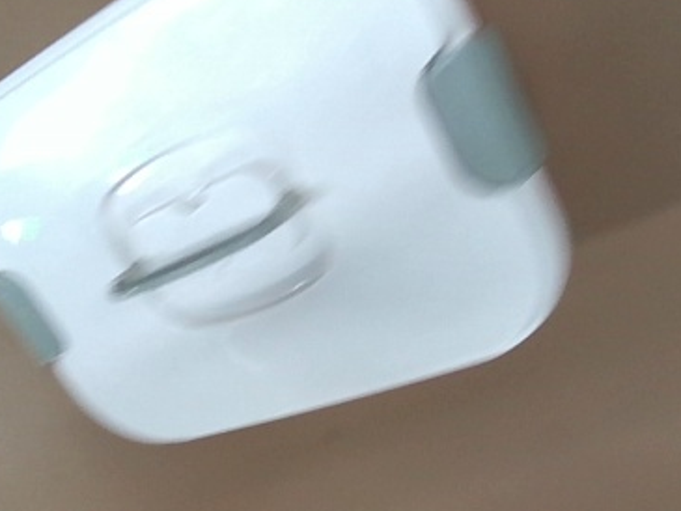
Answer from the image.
[request] So how far away from us is pixel [499, 17] in this picture, in centimeters? Number only.
[reply] 43.7
[request] How far into the scene is pixel [217, 455], counting from the camera, in centimeters? Number only.
[reply] 69.9
[request] What's the camera's distance to pixel [663, 51], in centimeters? Number only.
[reply] 41.7
[request] How far away does pixel [592, 58] sit from the point where this was shot, in centimeters? Number only.
[reply] 43.1
[request] what is distance of pixel [13, 38] to the camera
Measure in centimeters. Number only.
[reply] 55.0
[request] Tell me how far into the scene pixel [622, 40] sits, measured from the camera. Measure in centimeters. Number only.
[reply] 42.1
[request] Quick one: depth of pixel [676, 441], in centimeters? Number only.
[reply] 53.2
